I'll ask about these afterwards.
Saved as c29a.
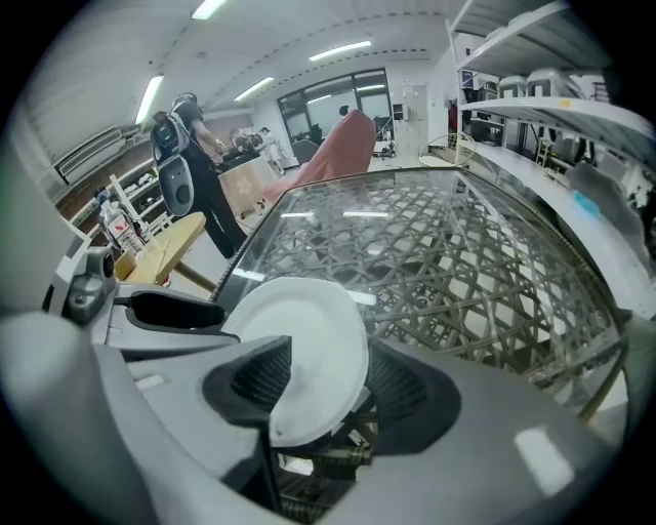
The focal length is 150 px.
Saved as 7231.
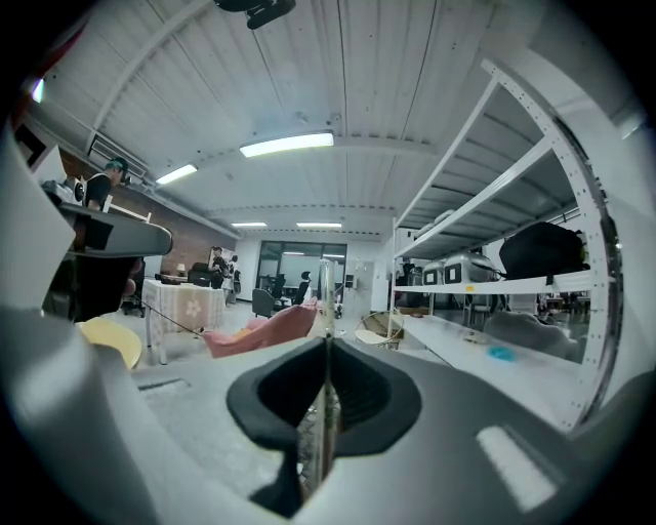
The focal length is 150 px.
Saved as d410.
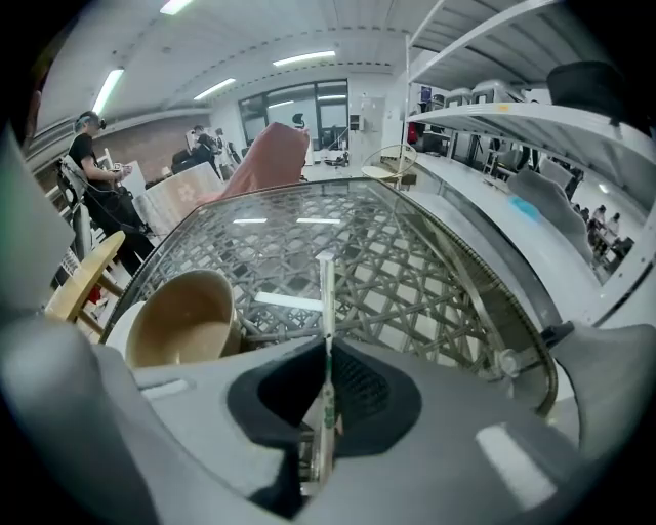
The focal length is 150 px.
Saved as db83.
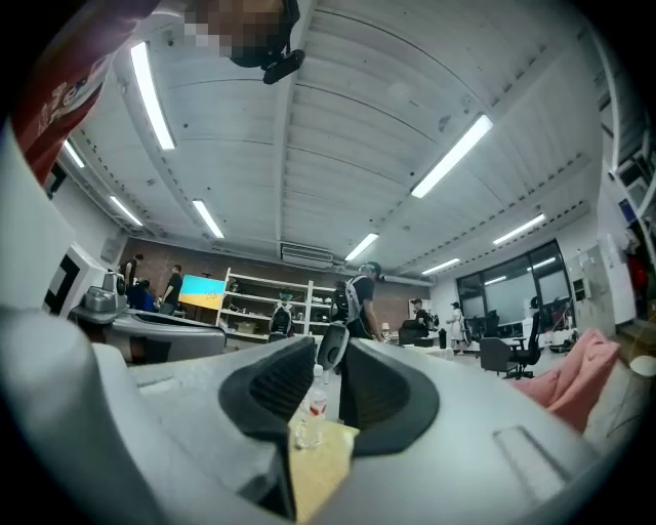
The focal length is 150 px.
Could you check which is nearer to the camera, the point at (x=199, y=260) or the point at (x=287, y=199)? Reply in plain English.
In the comparison between the point at (x=199, y=260) and the point at (x=287, y=199), the closer to the camera is the point at (x=287, y=199).
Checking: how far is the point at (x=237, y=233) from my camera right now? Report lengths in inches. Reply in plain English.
The scene depth at the point at (x=237, y=233) is 130.2 in.
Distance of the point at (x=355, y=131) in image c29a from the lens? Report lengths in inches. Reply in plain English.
The camera sees the point at (x=355, y=131) in image c29a at a depth of 21.3 in.
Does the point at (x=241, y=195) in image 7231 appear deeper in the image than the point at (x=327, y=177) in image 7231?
yes
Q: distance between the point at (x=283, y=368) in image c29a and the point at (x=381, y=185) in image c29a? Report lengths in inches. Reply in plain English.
A straight line from the point at (x=283, y=368) in image c29a to the point at (x=381, y=185) in image c29a would be 16.7 in long.
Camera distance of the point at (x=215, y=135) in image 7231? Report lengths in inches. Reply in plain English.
The estimated depth of the point at (x=215, y=135) in image 7231 from the camera is 59.9 in.
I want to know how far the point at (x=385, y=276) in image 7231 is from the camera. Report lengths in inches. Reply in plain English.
The scene depth at the point at (x=385, y=276) in image 7231 is 187.0 in.
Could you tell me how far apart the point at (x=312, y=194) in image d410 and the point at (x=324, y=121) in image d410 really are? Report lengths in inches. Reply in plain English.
Between the point at (x=312, y=194) in image d410 and the point at (x=324, y=121) in image d410, the distance is 196.1 in.
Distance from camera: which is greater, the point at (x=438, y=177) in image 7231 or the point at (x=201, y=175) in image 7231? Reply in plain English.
Given the point at (x=438, y=177) in image 7231 and the point at (x=201, y=175) in image 7231, the farther one from the lens is the point at (x=201, y=175) in image 7231.
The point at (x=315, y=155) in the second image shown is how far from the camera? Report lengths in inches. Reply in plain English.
From where the picture was taken, the point at (x=315, y=155) in the second image shown is about 81.2 in away.
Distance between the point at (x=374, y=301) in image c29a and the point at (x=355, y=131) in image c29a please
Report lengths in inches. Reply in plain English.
The estimated distance from the point at (x=355, y=131) in image c29a to the point at (x=374, y=301) in image c29a is 27.9 in.
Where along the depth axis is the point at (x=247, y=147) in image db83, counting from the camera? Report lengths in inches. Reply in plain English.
The scene depth at the point at (x=247, y=147) in image db83 is 58.1 in.
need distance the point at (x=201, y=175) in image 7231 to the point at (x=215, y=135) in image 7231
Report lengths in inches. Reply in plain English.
The straight-line distance between the point at (x=201, y=175) in image 7231 and the point at (x=215, y=135) in image 7231 is 51.4 in.
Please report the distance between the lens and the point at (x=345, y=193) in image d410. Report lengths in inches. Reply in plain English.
The estimated depth of the point at (x=345, y=193) in image d410 from the camera is 14.9 in.
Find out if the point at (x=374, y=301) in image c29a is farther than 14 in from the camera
no
